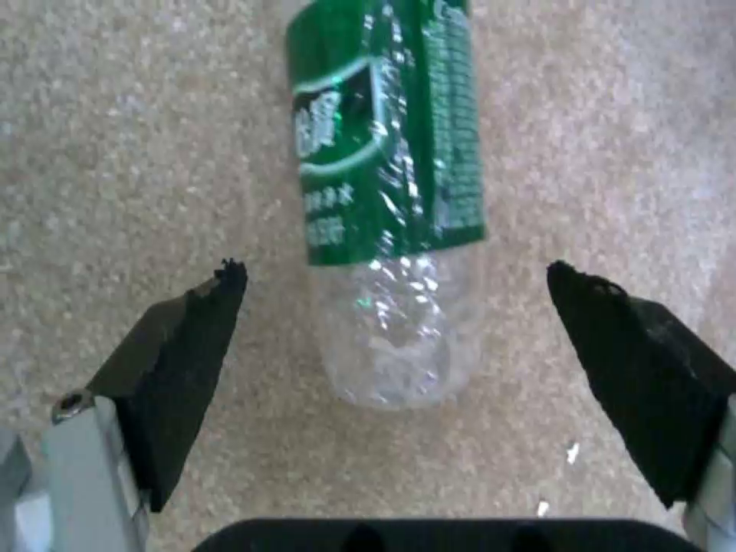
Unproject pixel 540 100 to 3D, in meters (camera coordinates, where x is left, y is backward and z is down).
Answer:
(-0.083, -0.178, -0.064)

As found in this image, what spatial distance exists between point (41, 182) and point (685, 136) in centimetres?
31.7

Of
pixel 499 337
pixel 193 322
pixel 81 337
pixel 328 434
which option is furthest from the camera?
pixel 499 337

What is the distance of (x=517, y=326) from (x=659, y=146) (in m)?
0.129

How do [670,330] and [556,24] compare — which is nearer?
[670,330]

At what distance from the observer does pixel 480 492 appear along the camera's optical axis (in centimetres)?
18.5

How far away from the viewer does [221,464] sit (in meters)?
0.134

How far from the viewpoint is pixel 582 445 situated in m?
0.214

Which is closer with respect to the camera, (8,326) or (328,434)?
(8,326)

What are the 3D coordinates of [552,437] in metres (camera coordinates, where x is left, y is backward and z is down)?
(-0.101, -0.203, 0.066)

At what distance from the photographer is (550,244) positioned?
19.0cm

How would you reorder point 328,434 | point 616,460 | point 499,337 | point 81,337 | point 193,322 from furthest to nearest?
1. point 616,460
2. point 499,337
3. point 328,434
4. point 81,337
5. point 193,322

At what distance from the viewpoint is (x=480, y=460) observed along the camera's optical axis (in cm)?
18.3

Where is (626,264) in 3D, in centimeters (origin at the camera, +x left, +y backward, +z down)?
(-15.1, -21.6, -0.6)

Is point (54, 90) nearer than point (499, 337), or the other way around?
point (54, 90)

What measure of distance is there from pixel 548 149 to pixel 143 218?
0.580 feet

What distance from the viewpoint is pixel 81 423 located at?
0.064 m

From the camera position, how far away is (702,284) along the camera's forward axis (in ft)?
0.823

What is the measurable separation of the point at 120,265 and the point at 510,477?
18.9cm

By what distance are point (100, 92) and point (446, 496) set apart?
0.592ft

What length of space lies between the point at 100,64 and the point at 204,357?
0.244 feet

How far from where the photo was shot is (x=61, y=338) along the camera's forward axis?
11.1cm

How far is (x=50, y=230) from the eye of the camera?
0.355 ft
